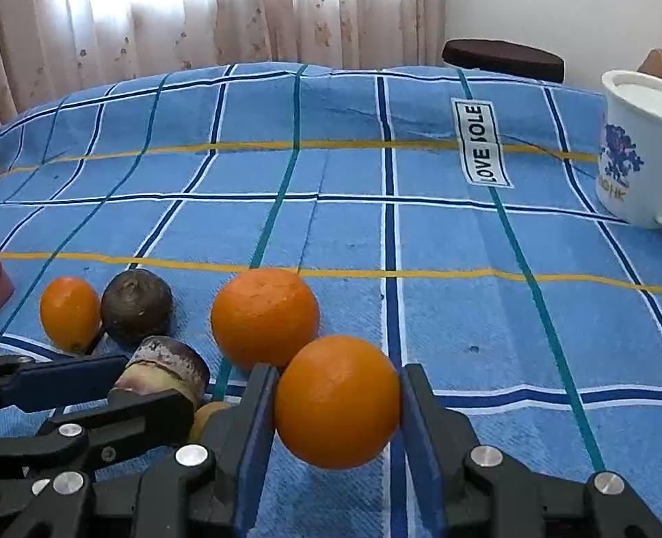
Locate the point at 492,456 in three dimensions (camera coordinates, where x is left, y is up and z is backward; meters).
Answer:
(-0.033, -0.038, -0.076)

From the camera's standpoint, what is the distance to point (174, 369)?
148mm

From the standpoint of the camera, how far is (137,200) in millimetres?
304

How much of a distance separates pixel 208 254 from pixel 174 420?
0.434ft

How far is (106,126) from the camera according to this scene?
0.39 metres

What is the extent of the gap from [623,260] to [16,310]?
1.272 feet

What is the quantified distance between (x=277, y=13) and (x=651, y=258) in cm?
146.4

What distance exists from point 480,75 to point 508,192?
0.449ft

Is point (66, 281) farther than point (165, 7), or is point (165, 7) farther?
point (165, 7)

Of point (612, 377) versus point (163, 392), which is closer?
point (163, 392)

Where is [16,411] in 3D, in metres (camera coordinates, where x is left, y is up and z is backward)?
(0.156, -0.071, -0.156)

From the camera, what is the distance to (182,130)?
37.2cm

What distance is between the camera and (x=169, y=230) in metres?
0.27

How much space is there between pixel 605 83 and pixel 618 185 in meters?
0.07

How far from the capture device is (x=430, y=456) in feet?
0.26

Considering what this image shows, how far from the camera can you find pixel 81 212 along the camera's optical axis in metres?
0.30

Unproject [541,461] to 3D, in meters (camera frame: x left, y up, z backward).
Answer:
(-0.077, -0.071, -0.129)

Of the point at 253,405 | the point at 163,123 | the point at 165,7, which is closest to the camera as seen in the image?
the point at 253,405

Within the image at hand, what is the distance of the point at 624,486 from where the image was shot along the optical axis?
2.34 inches

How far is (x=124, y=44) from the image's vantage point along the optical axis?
98.4cm

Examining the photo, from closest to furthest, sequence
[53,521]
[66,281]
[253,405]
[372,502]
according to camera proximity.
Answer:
[53,521], [253,405], [372,502], [66,281]

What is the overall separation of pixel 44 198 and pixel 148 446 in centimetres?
33.4

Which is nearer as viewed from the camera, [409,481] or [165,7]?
[409,481]
